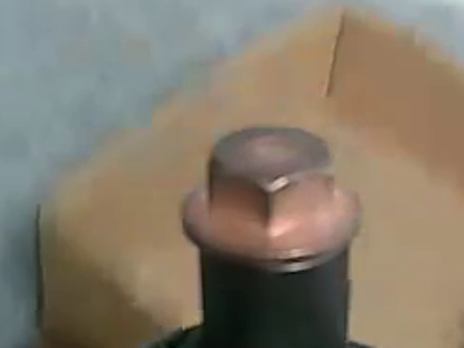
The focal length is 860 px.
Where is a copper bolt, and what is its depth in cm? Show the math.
Position in the image: (269, 208)
Opposite edges: (270, 128), (270, 269)
Size in the image = 269 - 128 = 141 px
Actual size ≈ 1.6 cm
Depth = focal length × actual size / size in the image = 860 × 1.6 / 141 = 9.8 cm
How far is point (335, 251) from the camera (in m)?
0.096
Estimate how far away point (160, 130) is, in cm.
25.7
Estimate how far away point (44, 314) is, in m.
0.257
